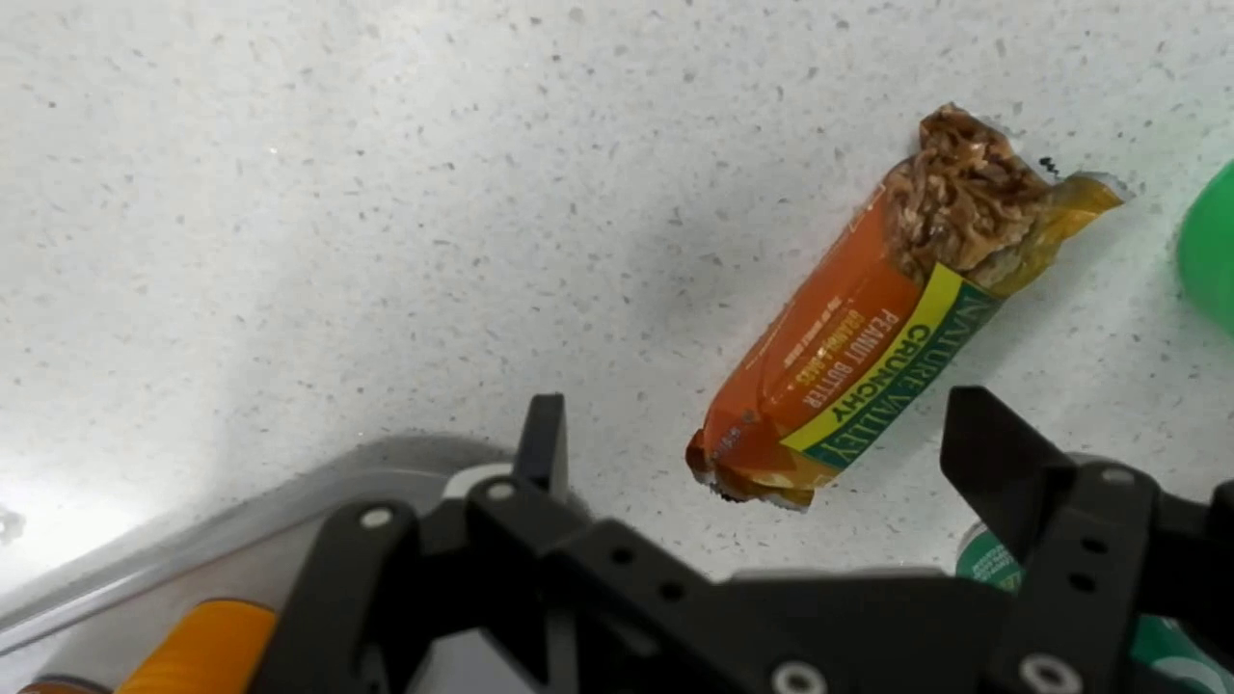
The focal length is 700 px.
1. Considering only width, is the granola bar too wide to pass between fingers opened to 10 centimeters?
nope
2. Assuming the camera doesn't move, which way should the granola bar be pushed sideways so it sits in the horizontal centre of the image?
left
